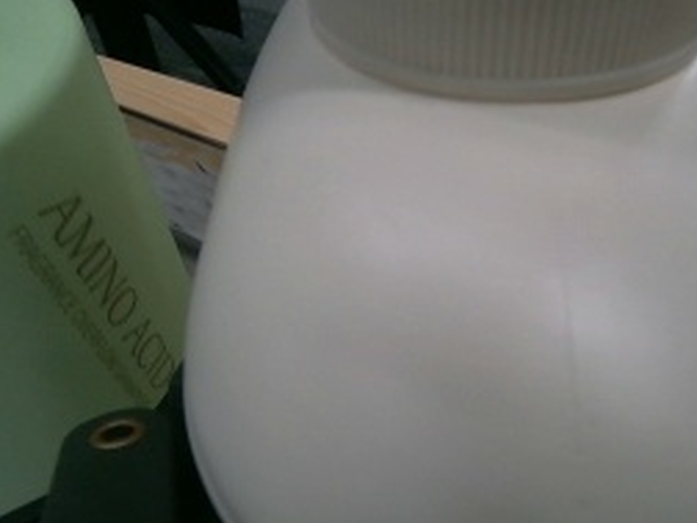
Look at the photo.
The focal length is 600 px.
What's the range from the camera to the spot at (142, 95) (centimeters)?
43.8 cm
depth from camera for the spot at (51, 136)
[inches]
3.7 in
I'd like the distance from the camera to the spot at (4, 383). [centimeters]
10.7 cm
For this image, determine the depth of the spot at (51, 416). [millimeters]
119 mm
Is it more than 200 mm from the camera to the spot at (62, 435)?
no
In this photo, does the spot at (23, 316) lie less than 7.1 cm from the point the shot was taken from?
no
